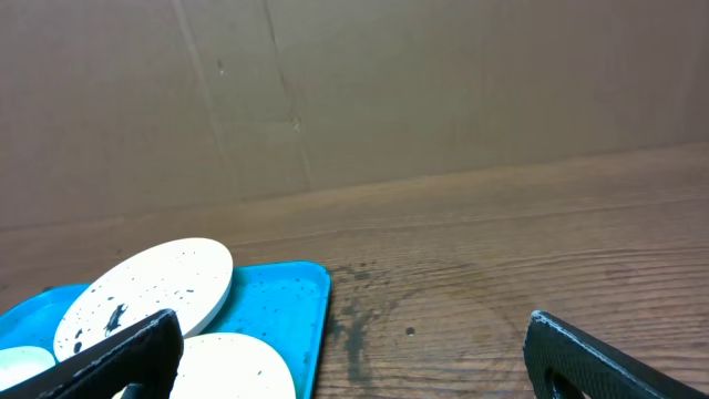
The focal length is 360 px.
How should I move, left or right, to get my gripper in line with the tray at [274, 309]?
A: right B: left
B
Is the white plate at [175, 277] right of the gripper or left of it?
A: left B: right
A
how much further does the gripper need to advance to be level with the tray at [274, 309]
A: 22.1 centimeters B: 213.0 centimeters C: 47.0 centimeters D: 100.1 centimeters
A
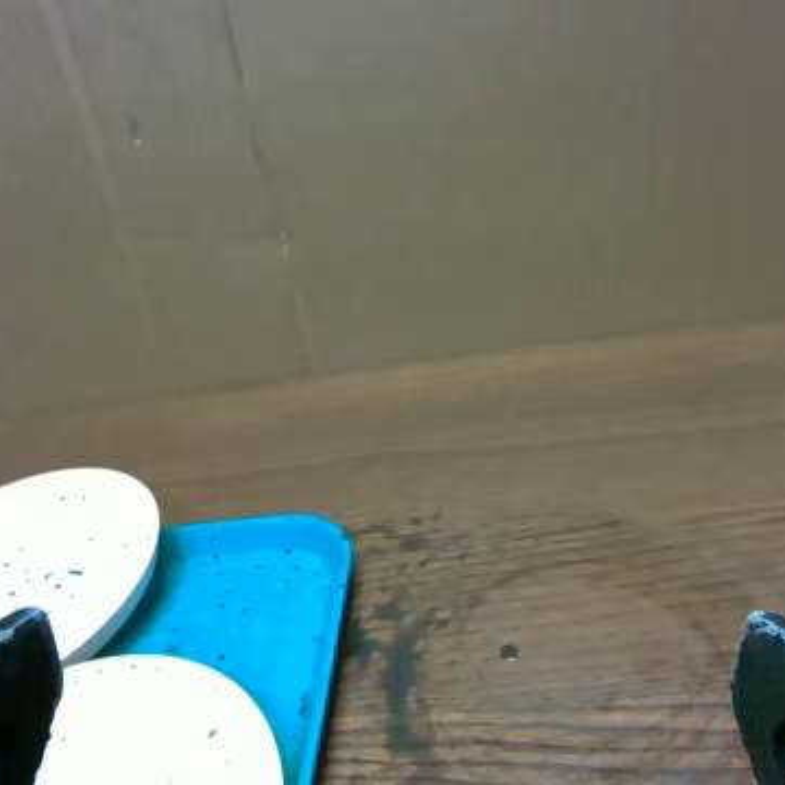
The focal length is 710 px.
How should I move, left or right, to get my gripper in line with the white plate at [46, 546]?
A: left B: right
A
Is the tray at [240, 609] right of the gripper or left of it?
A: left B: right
A
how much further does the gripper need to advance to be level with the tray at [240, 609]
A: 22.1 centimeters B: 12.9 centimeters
A
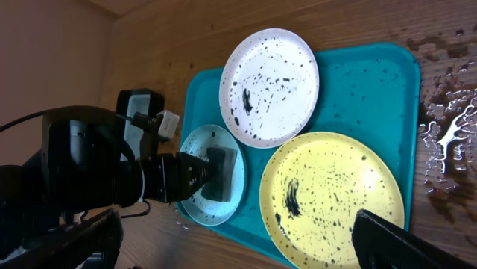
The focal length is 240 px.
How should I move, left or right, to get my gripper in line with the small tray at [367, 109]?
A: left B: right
B
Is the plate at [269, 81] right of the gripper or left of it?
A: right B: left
A
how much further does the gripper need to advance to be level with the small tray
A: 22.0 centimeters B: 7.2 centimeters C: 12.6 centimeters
A
